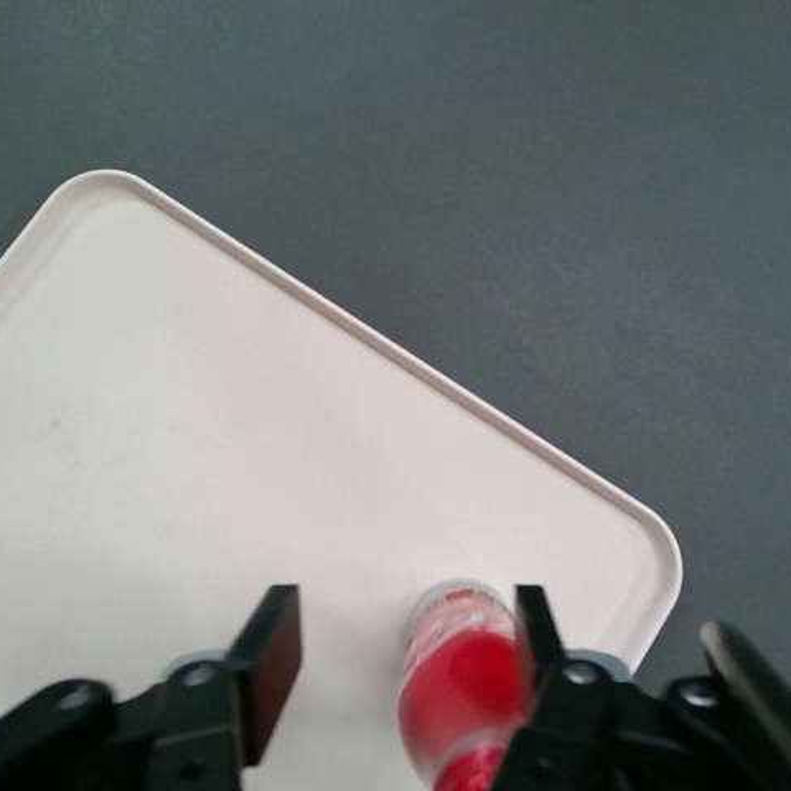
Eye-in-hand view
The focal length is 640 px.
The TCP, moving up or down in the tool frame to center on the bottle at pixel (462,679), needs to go 3.1 centimetres down.
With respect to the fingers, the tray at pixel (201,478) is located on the left.
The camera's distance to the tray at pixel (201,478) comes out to 30.3 centimetres.
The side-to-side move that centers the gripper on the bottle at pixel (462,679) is 1.7 centimetres to the right.
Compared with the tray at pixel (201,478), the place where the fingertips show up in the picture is lower.
